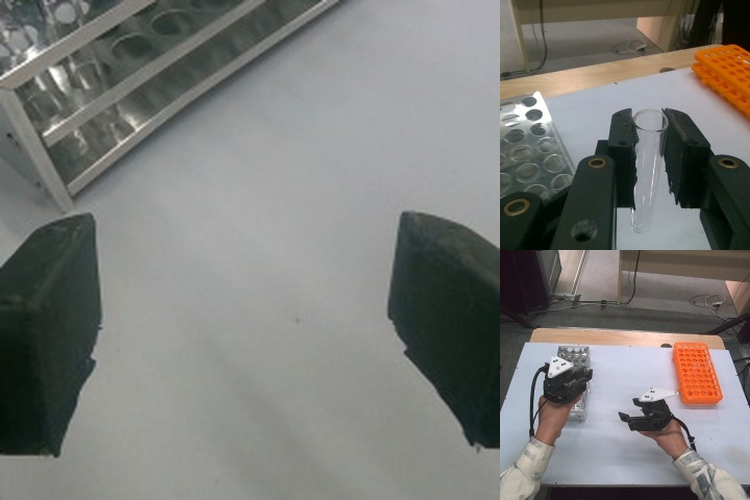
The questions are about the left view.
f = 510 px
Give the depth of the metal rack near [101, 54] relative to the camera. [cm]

20.9 cm from the camera.

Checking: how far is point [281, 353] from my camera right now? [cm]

It's about 18.3 cm away.

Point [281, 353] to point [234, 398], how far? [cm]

2.3 cm

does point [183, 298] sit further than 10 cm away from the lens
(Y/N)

Y

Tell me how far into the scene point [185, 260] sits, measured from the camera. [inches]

Point [185, 260] sits about 8.1 in away.

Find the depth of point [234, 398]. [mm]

Close to 175 mm.

